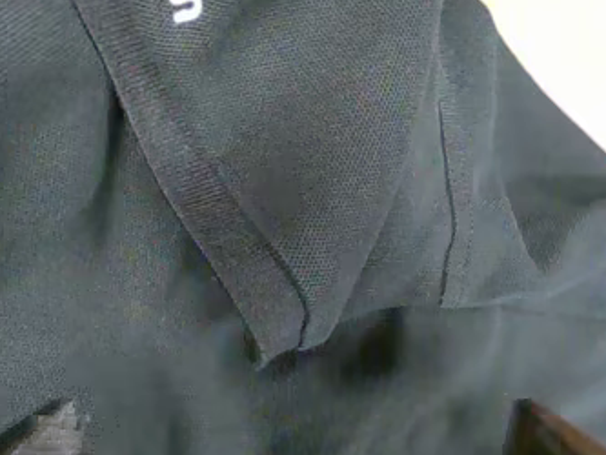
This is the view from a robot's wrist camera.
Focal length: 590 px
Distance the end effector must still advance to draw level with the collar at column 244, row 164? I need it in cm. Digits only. 6.9
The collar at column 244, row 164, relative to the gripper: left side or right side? left
